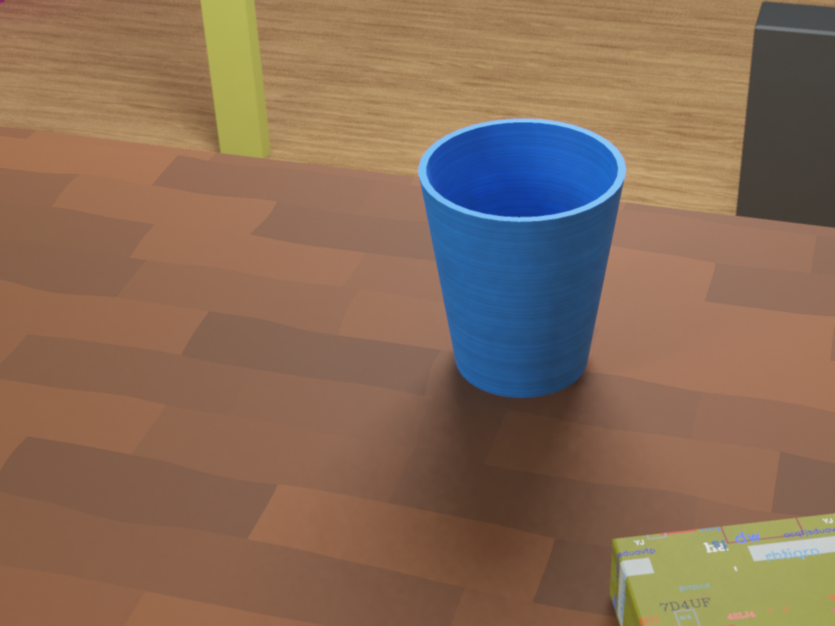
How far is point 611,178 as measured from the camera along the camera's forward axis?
60.7 cm

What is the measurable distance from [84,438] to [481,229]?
19.2cm

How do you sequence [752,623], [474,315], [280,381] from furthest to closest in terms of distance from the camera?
[280,381] → [474,315] → [752,623]

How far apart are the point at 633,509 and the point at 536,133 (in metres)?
0.17

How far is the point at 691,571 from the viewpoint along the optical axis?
0.50m

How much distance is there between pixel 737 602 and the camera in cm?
49.1

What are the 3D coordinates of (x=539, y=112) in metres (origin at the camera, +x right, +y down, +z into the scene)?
(0.235, -0.388, 2.840)

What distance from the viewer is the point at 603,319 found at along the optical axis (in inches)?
26.56

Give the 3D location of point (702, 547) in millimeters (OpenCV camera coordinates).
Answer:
(99, 82, 512)

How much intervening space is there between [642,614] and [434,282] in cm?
25.4

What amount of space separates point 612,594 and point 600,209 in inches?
5.88

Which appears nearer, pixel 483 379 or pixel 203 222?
pixel 483 379

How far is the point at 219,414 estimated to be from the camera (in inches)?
24.77

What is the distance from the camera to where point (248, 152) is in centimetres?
271.9

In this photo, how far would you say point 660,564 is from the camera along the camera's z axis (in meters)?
0.51

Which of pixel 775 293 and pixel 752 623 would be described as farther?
pixel 775 293

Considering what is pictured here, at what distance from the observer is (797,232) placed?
72.9cm
